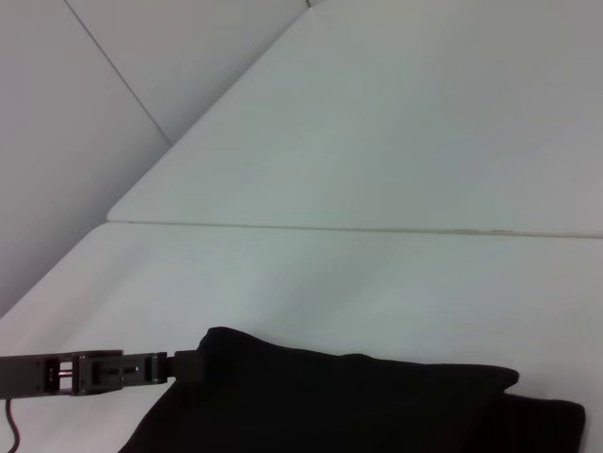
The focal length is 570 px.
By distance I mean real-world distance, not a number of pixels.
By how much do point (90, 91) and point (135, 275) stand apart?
34.9cm

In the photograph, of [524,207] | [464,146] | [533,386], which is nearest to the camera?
[533,386]

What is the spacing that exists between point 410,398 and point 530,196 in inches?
7.00

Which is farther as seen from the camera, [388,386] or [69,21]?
[69,21]

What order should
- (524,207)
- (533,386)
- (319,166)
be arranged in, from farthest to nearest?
(319,166), (524,207), (533,386)

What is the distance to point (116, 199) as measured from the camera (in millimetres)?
884

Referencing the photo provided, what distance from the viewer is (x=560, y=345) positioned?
0.311 meters

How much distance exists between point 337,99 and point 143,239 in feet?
0.959

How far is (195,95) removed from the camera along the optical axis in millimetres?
954

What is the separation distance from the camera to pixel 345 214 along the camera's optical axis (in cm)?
51.0

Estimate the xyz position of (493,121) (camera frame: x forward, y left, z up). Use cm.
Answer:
(50.5, -16.4, 9.4)

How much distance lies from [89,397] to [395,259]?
0.286 meters

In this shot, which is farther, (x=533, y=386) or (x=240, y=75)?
(x=240, y=75)

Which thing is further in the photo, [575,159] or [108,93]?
[108,93]

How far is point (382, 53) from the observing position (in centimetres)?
74.8

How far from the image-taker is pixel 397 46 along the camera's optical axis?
738 mm

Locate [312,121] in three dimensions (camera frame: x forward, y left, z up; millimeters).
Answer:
(702, -6, 131)

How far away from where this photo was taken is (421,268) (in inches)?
16.13

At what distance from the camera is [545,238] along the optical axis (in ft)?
1.228

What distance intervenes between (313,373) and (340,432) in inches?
2.13

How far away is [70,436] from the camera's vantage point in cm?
46.4

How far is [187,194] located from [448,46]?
36.0 cm

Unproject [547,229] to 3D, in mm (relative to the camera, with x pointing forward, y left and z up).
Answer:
(379, -158, -1)
